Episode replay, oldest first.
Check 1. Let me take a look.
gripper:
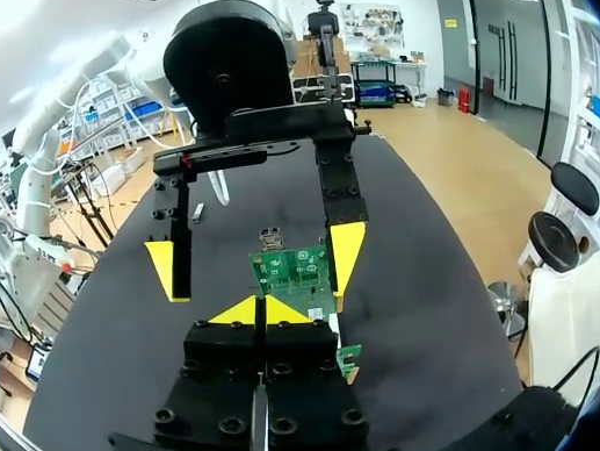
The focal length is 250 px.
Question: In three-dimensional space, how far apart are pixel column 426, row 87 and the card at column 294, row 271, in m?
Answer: around 4.76 m

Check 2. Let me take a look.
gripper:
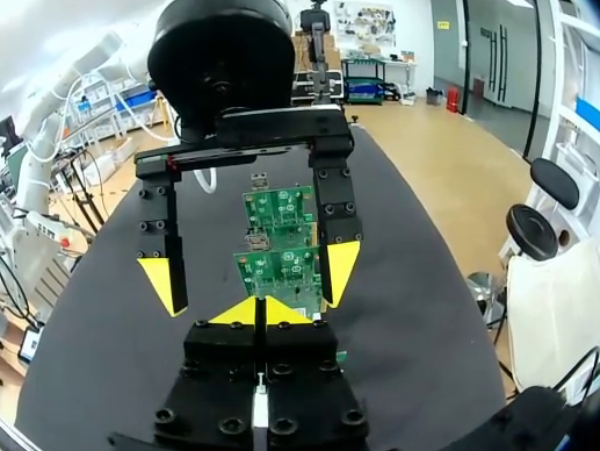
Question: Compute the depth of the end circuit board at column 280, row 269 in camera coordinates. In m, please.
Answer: around 0.19 m

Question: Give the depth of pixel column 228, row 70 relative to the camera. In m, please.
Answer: around 0.09 m

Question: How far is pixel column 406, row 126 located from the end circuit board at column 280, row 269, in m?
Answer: around 3.15 m

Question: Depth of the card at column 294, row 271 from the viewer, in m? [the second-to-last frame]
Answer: around 0.18 m

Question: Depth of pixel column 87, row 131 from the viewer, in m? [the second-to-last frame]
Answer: around 2.26 m

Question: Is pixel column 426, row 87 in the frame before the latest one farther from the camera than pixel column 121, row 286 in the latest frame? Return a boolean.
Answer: true

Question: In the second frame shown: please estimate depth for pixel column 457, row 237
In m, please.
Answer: around 1.36 m

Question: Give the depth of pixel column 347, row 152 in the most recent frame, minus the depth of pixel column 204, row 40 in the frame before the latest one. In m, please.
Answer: 0.05 m

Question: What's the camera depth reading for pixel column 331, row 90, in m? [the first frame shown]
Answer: around 2.00 m

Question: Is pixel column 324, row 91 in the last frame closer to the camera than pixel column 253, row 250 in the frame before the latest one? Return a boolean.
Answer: false

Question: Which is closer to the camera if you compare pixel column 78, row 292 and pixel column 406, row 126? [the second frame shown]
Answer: pixel column 78, row 292

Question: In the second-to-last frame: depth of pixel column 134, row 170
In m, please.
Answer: around 2.75 m

